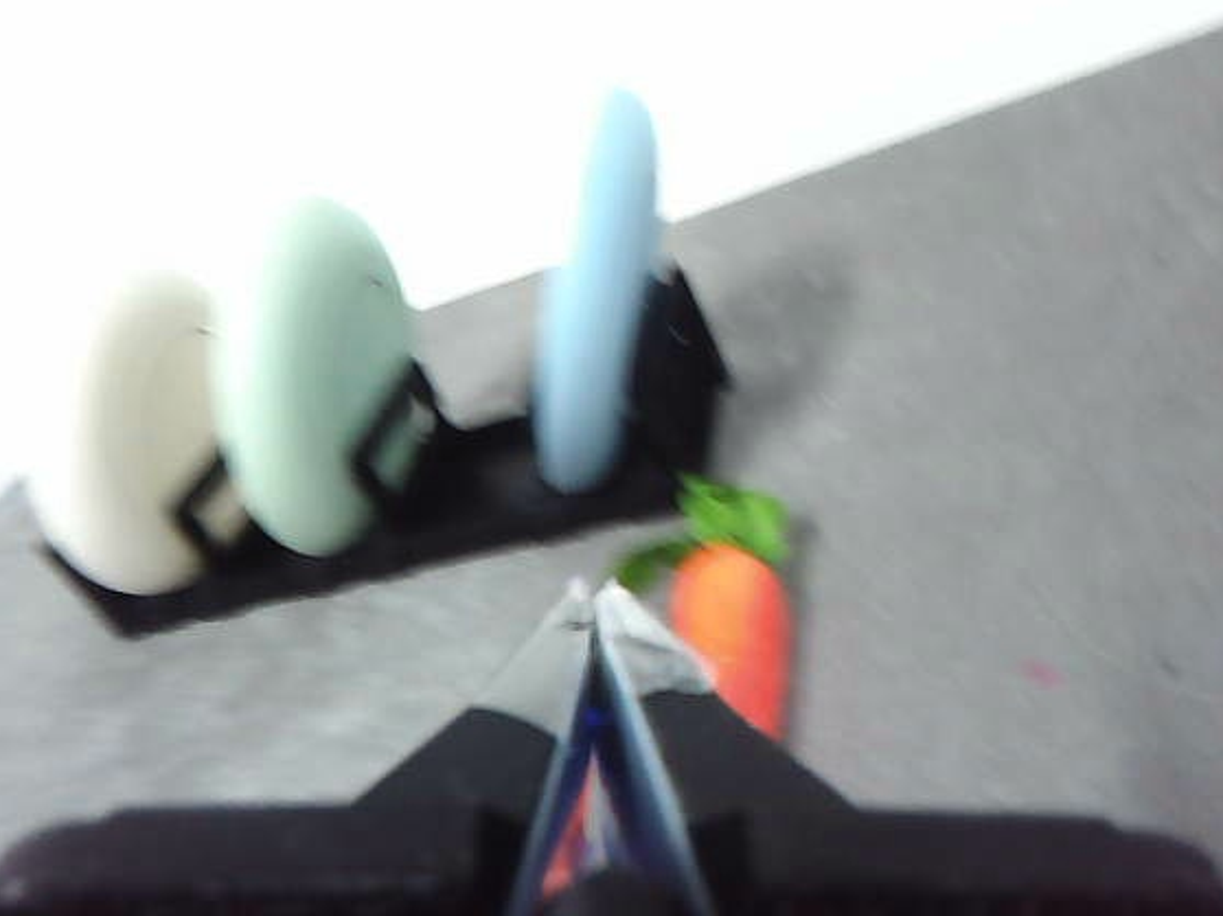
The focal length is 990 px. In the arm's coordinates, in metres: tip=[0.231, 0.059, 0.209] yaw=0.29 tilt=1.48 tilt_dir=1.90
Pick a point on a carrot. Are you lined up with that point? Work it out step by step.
Carrot: pixel (733, 627)
Going straight down, the gripper lands: below the picture
Gap right in the picture ≈ -0.006 m
Gap up in the picture ≈ 0.178 m
Picture right, in the arm's axes = (cos(yaw), sin(yaw)) = (cos(0.29), sin(0.29)) = (0.958, 0.286)
Picture up, in the arm's axes = (-sin(yaw), cos(yaw)) = (-0.286, 0.958)
Move = gap right × picture right + gap up × picture up = -0.006 × (0.958, 0.286) + 0.178 × (-0.286, 0.958) = (-0.057, 0.169) m
Target = tip + move = (0.231, 0.059) + (-0.057, 0.169) = (0.174, 0.228) m
Distance to move = √((-0.057)² + 0.169²) = 0.178 m
Lined up (within 0.02 m)? 0.178 ≥ 0.02, so no
